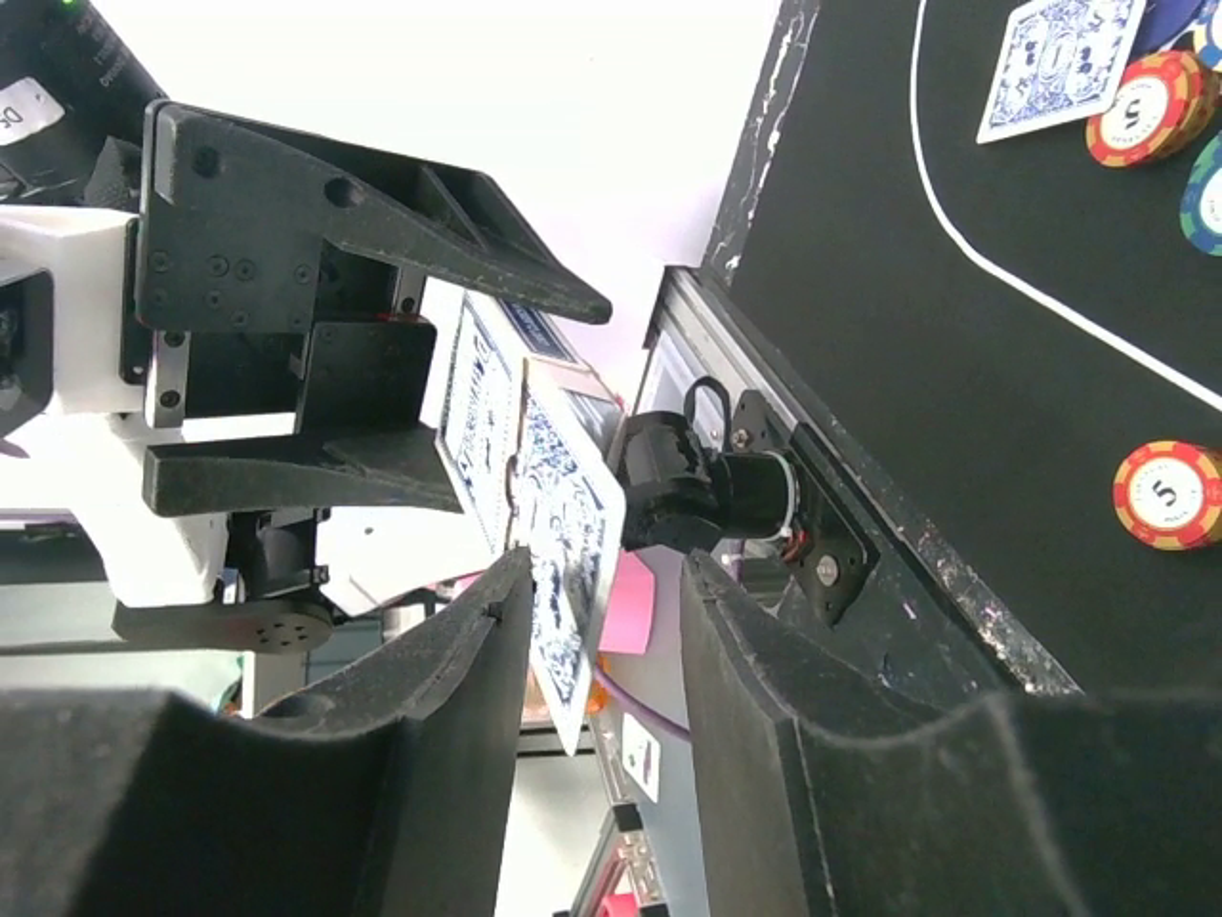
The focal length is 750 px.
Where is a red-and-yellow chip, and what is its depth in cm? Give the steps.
Pixel: (1169, 486)
Opposite edges: (1167, 442), (1167, 549)
Apparent size = 549 − 442 = 107 px
True size ≈ 4.0 cm
Distance = focal length × true size / apparent size = 750 × 4.0 / 107 = 28.0 cm
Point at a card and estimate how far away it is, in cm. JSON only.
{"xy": [1066, 48], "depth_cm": 33.0}
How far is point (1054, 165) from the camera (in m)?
0.34
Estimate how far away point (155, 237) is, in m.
0.19
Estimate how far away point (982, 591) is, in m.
0.38
